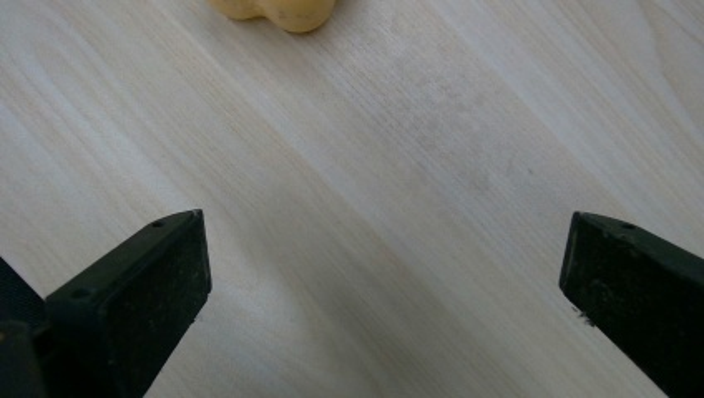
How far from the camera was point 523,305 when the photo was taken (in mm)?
143

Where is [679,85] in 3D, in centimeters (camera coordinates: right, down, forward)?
(13.7, -4.7, 14.9)

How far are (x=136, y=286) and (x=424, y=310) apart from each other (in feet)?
0.350

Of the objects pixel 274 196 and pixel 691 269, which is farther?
pixel 274 196

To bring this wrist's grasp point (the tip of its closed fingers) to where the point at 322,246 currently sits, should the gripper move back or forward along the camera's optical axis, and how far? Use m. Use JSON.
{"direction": "forward", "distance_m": 0.028}

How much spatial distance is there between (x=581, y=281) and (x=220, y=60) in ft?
0.461

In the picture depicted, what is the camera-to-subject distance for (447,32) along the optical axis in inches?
5.74

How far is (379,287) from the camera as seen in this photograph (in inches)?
5.53

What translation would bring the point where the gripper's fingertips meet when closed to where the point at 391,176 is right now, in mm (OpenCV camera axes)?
(7, -15, 30)

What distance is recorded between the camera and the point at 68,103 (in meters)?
0.138

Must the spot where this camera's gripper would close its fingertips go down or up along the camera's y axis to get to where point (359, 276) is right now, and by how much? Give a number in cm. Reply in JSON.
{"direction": "down", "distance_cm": 2.4}

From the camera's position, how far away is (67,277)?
0.134 meters

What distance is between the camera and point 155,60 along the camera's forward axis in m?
0.140

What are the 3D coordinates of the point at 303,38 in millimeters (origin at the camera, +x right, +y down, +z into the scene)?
(-19, -63, 143)

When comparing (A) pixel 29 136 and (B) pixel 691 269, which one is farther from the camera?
(A) pixel 29 136

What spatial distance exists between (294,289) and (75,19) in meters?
0.135

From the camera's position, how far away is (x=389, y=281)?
0.462 feet

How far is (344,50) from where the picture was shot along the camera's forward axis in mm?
144

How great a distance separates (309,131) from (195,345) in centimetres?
9.3

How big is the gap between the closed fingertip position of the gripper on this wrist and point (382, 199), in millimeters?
30

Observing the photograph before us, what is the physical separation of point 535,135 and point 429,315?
0.084m

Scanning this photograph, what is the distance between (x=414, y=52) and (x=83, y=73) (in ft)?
0.425

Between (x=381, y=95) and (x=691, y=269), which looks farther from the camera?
(x=381, y=95)

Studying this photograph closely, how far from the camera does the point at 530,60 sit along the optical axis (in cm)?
14.7

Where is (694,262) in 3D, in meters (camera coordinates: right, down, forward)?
(0.061, 0.011, 0.064)
